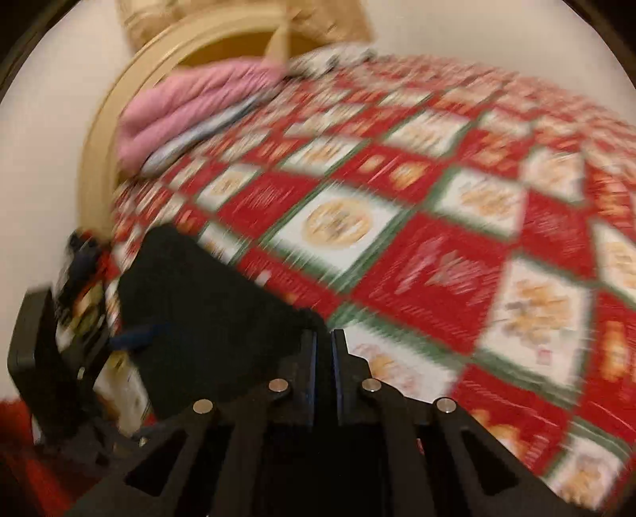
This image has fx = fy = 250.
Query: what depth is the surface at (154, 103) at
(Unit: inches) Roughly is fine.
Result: 16 in
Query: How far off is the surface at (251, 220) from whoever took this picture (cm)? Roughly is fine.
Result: 23 cm
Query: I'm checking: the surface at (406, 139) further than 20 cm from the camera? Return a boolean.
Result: true
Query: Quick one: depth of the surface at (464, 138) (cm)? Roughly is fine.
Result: 24 cm
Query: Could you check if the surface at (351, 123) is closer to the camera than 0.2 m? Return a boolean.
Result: false
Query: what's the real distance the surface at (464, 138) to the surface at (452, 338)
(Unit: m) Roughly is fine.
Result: 0.27 m
